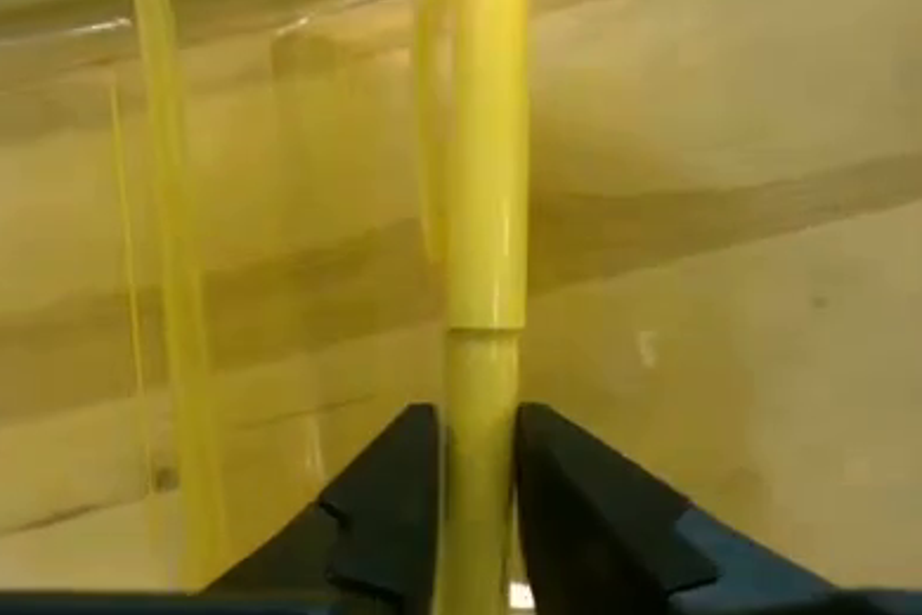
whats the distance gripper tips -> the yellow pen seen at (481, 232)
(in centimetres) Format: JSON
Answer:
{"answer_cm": 3.0}
